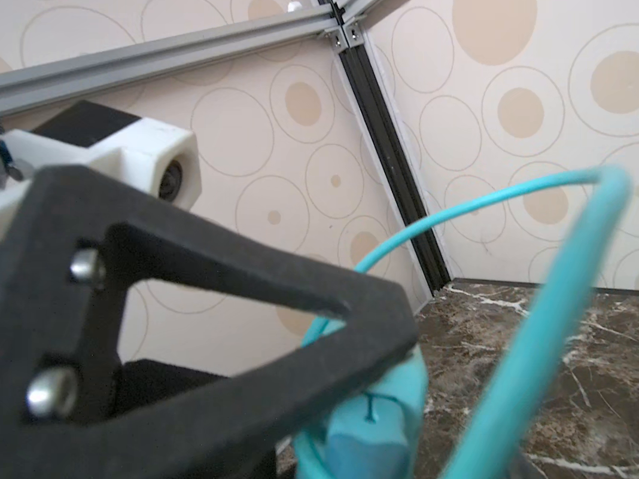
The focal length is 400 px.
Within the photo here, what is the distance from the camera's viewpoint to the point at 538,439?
0.32m

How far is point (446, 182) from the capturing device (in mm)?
586

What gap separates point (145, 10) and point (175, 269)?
1.570 ft

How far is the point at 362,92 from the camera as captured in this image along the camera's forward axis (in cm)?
59.4

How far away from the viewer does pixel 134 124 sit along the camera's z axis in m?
0.15

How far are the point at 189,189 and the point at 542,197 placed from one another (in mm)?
449

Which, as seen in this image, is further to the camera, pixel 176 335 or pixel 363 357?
pixel 176 335

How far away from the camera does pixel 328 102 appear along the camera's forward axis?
0.59 meters

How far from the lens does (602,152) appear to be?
0.40m

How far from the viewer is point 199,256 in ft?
0.28

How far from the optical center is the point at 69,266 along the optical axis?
0.243 feet

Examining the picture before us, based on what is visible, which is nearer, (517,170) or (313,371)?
(313,371)

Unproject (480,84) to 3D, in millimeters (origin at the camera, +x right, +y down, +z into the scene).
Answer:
(204, -184, 471)

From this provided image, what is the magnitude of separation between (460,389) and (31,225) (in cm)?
41.6

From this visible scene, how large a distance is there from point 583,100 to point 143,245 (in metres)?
0.46

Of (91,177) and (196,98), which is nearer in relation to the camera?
(91,177)

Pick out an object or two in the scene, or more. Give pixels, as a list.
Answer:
- teal cable connector [371,420]

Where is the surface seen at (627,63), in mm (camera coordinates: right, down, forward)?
(300, -161, 343)
